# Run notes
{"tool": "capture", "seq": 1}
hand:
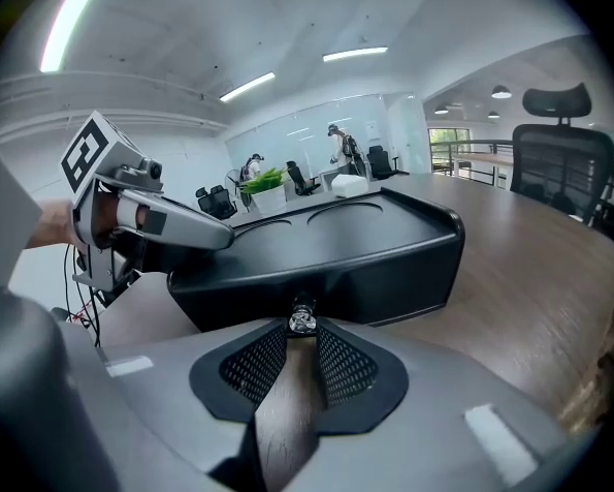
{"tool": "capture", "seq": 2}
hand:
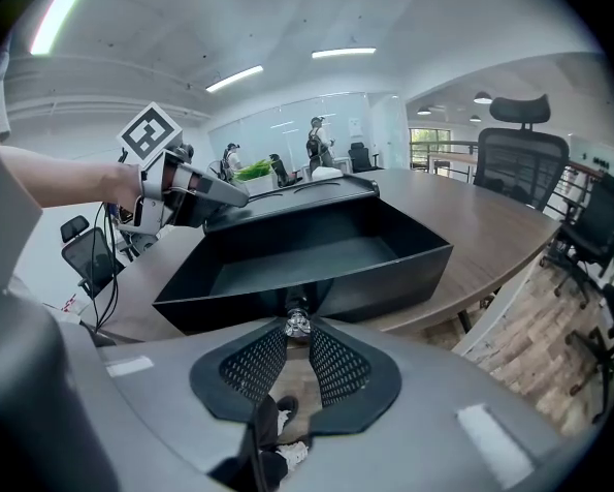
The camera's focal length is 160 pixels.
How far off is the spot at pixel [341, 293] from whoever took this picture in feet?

0.3 feet

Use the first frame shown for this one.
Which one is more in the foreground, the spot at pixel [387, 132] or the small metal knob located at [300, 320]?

the small metal knob located at [300, 320]

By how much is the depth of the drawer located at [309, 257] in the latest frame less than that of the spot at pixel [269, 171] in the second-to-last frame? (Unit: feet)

0.7 feet

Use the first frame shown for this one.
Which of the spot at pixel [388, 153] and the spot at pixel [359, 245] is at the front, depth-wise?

the spot at pixel [359, 245]

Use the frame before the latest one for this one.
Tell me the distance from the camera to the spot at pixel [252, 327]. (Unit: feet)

0.3 feet

